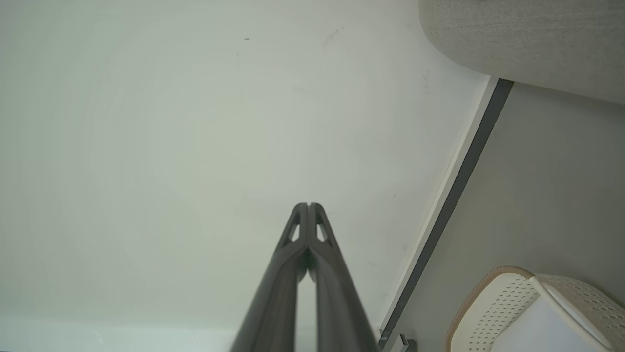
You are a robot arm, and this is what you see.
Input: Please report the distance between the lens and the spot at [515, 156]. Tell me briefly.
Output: Relative to the camera, the spot at [515, 156] sits at a depth of 52.1cm.
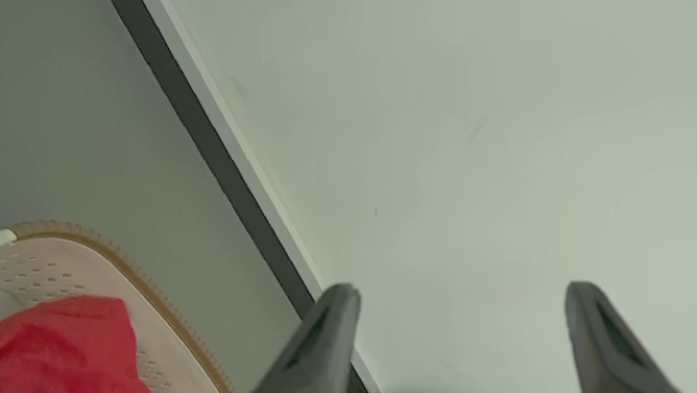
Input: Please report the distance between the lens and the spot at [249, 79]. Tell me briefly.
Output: Relative to the camera, the spot at [249, 79] sits at a depth of 67.5cm.
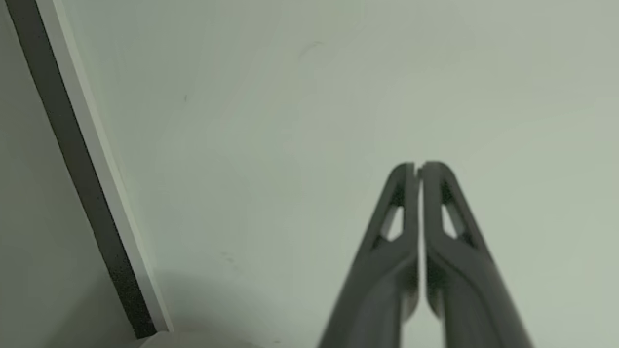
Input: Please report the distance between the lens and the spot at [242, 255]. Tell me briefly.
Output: Relative to the camera, the spot at [242, 255] sits at a depth of 81.8cm.
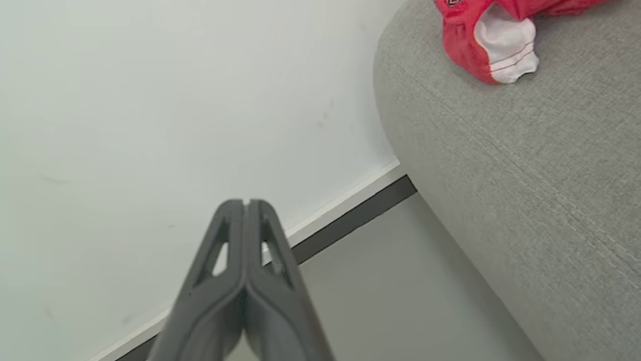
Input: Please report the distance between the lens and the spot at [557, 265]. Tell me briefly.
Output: Relative to the camera, the spot at [557, 265] sits at a depth of 26.2cm.
